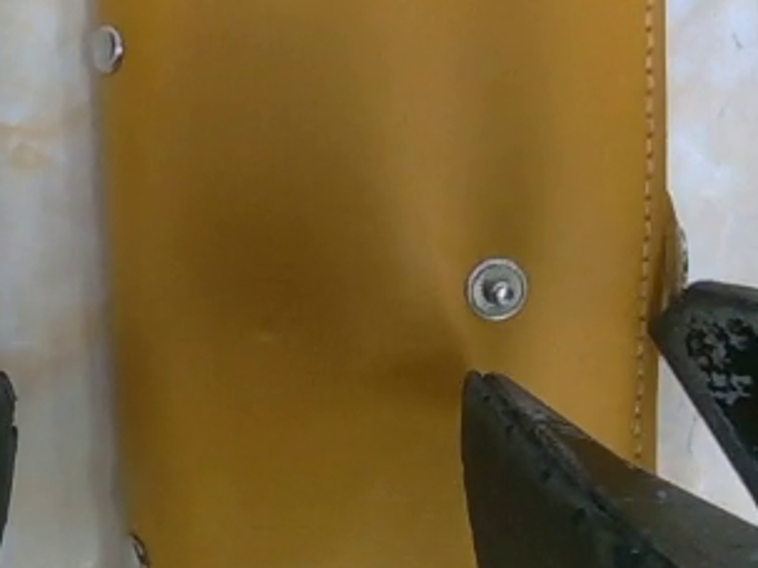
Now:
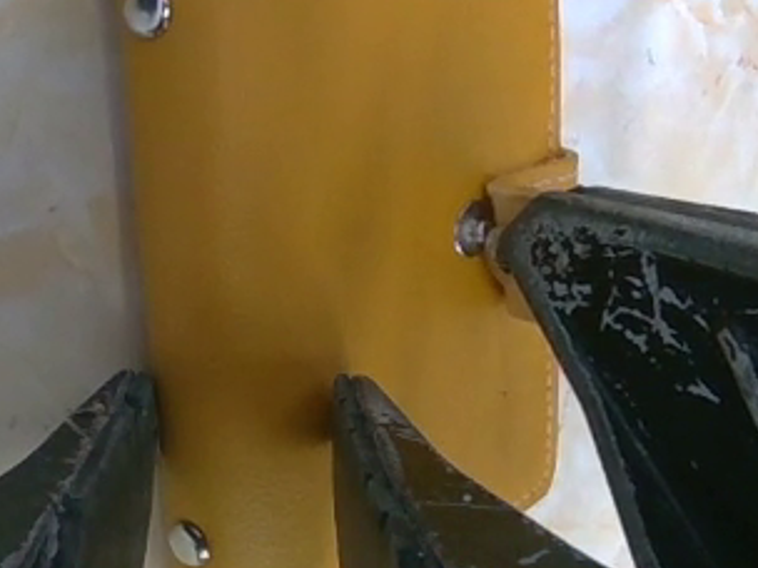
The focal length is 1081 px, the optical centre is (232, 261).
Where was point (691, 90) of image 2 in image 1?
out of view
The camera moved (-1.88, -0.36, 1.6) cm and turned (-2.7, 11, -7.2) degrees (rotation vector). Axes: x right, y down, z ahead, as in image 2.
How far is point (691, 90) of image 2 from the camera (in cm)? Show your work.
In image 1: out of view, so can't triangulate
Estimated depth ≈ 22.2 cm
